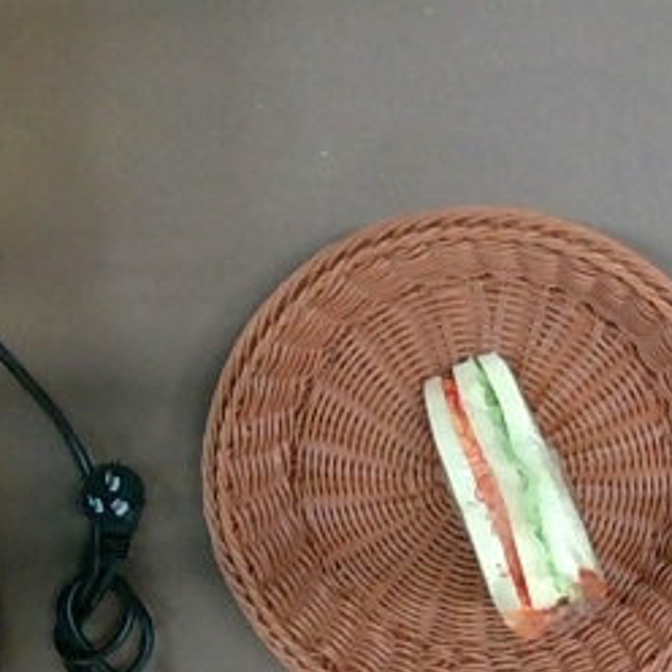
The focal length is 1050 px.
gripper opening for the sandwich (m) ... 0.054
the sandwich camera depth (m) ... 0.520
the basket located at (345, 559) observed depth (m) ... 0.614
